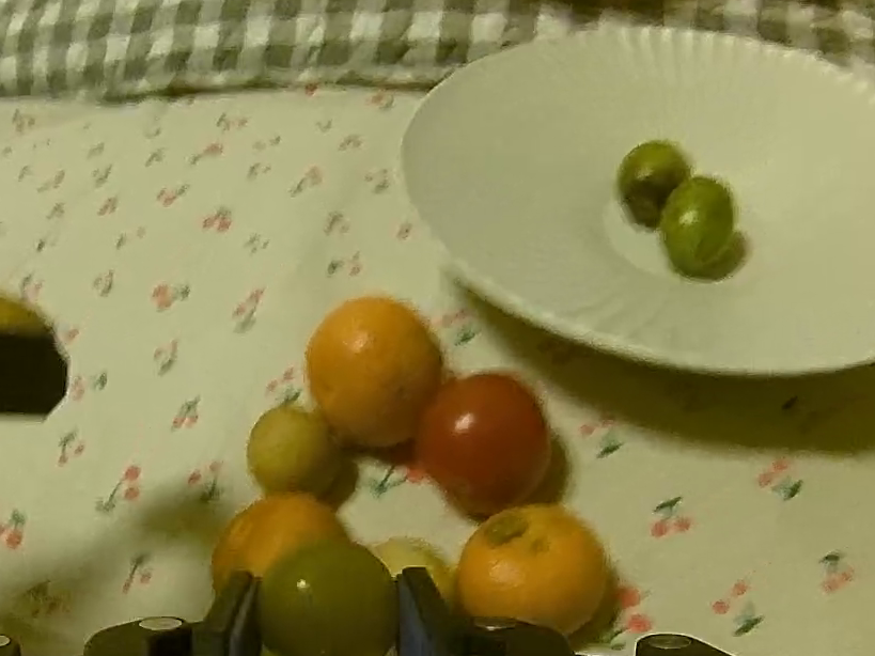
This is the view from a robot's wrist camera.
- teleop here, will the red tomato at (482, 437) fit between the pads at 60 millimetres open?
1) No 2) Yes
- 2
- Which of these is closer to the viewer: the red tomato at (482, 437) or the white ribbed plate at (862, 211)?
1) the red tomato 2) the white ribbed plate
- 1
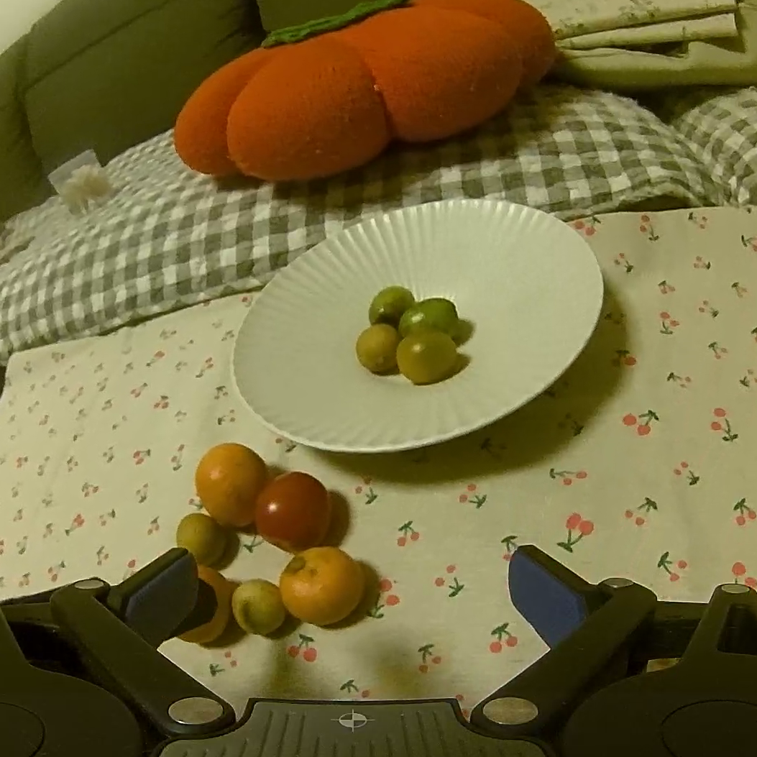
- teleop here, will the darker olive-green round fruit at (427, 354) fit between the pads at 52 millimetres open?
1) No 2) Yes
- 2
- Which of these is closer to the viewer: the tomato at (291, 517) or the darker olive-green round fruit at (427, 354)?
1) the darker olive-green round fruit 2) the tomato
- 2
